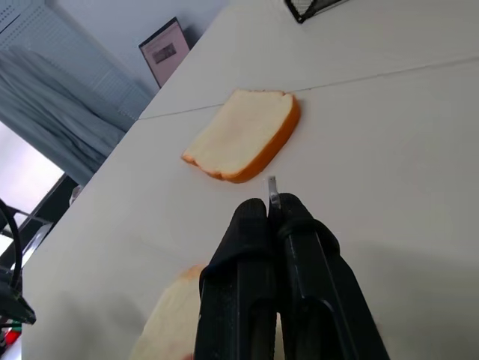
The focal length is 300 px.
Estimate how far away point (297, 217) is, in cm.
7.3
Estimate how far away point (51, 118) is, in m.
1.249
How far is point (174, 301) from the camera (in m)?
0.207
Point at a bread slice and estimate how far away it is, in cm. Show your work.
Pixel: (255, 123)
Edge pixels: (211, 175), (281, 91)
Apparent span = √((281 − 211)² + (175 − 91)²) = 109 px
Physical span ≈ 10.5 cm
Distance from the camera = focal length × physical span / apparent span = 300 × 10.5 / 109 = 28.9 cm
